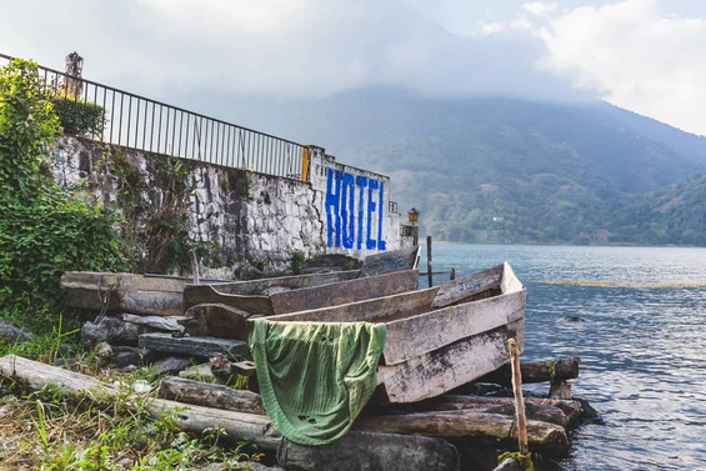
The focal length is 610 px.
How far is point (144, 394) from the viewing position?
569cm

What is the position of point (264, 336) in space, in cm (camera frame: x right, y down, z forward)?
(-79, 90, 543)

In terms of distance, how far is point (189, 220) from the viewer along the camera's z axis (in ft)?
42.5

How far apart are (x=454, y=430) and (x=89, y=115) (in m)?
9.63

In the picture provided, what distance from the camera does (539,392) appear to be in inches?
406

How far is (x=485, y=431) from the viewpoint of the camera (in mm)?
5039

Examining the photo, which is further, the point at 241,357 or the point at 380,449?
the point at 241,357

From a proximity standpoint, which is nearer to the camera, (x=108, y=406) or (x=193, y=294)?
(x=108, y=406)

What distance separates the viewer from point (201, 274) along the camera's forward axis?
42.6ft

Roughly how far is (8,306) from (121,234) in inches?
134

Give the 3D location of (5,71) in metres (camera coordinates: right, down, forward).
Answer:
(-5.06, -2.38, 8.93)

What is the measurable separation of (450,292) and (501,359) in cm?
271

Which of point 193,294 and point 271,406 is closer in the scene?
point 271,406

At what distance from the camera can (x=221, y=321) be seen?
736cm

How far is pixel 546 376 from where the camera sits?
325 inches

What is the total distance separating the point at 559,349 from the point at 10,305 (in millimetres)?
12545

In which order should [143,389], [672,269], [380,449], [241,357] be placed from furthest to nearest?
[672,269] → [241,357] → [143,389] → [380,449]

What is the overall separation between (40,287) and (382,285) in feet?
16.1

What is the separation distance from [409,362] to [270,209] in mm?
10490

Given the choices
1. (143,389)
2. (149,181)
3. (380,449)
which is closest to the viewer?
(380,449)

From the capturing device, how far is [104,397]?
5.40 m

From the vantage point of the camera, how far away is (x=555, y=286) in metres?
37.0

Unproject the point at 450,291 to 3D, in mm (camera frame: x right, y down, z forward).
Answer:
(1555, 898, 9748)
